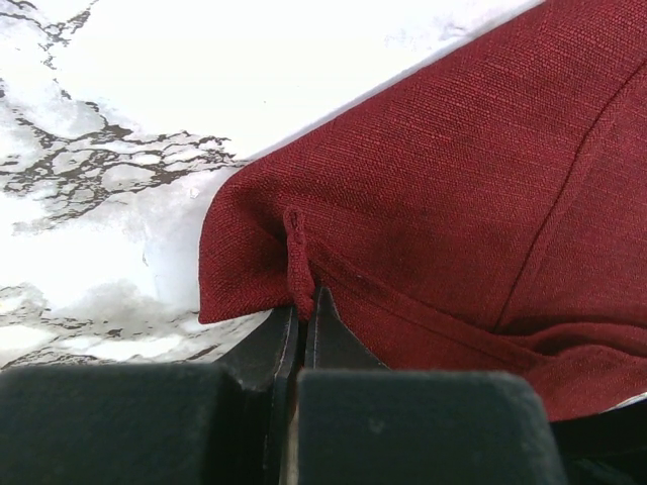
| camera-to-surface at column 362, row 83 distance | 13.3 centimetres |
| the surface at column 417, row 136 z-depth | 14.3 centimetres |
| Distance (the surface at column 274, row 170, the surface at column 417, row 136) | 5.3 centimetres |
